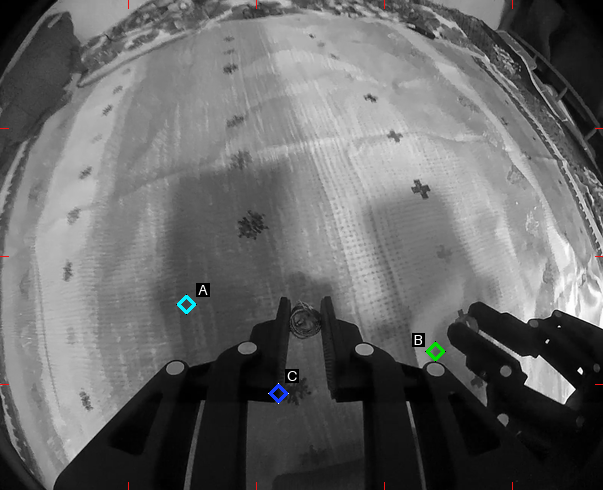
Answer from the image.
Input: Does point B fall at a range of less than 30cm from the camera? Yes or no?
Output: Yes.
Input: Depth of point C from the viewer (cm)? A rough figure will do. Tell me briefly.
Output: Approximately 7cm.
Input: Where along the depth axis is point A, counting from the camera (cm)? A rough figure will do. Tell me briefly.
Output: Depth: 14cm.
